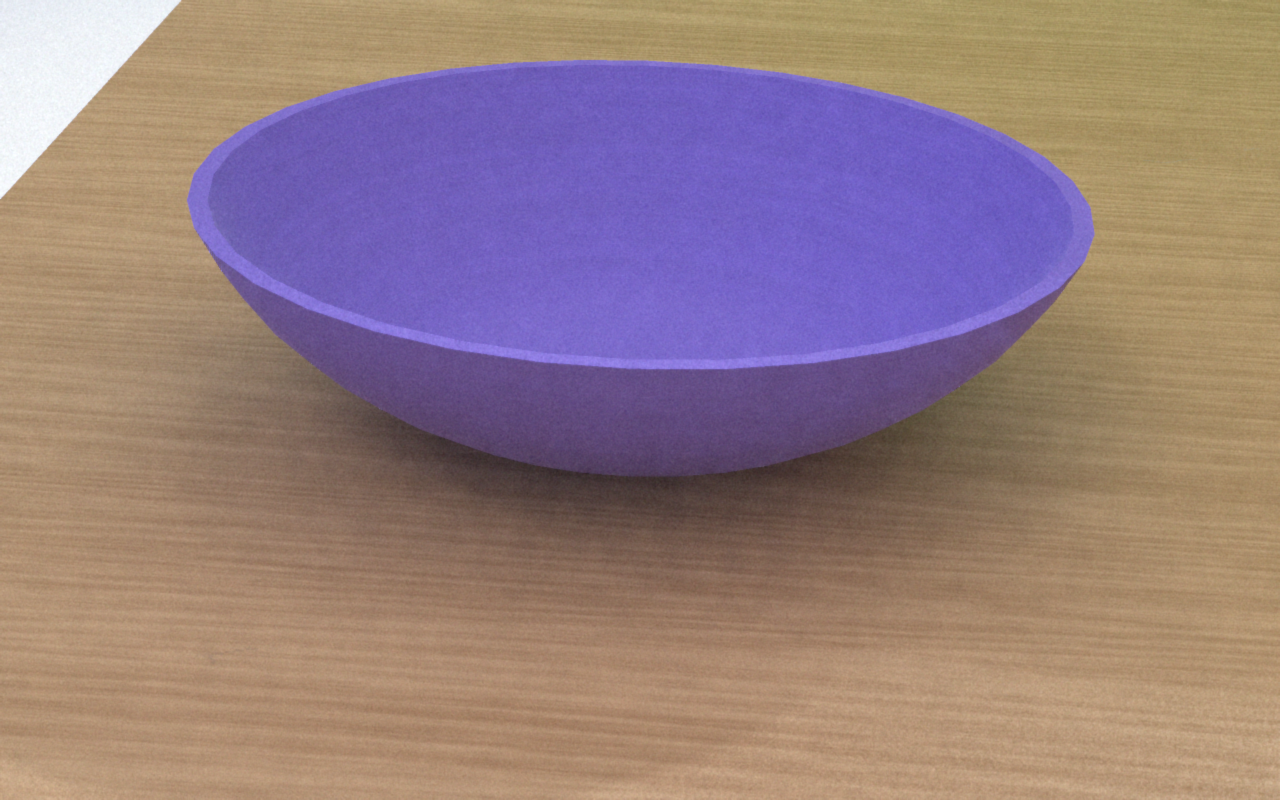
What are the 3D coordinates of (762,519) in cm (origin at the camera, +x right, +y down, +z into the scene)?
(1.7, 1.7, 36.7)

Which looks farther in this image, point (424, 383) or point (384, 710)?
point (424, 383)

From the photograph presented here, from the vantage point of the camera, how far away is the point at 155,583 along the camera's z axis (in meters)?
0.344

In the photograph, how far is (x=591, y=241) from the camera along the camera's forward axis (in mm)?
443

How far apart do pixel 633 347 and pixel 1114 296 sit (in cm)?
9.2

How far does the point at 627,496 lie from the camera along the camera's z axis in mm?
372

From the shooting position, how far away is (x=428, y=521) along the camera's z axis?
1.190 ft

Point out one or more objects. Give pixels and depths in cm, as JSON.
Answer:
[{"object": "bowl", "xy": [639, 256], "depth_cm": 44.2}]

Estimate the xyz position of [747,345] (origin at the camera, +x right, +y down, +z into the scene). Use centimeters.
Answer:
(1.7, -0.9, 41.4)

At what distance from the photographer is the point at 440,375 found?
0.341 m

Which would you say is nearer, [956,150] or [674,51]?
[956,150]

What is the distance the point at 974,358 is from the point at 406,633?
0.087 m

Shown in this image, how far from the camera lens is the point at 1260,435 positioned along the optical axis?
399mm

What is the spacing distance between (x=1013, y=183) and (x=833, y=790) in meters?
0.143

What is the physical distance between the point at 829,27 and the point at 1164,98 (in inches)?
3.29

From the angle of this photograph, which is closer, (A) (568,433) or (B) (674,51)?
(A) (568,433)

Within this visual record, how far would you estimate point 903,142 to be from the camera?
17.18 inches

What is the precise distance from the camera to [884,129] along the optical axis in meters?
0.439
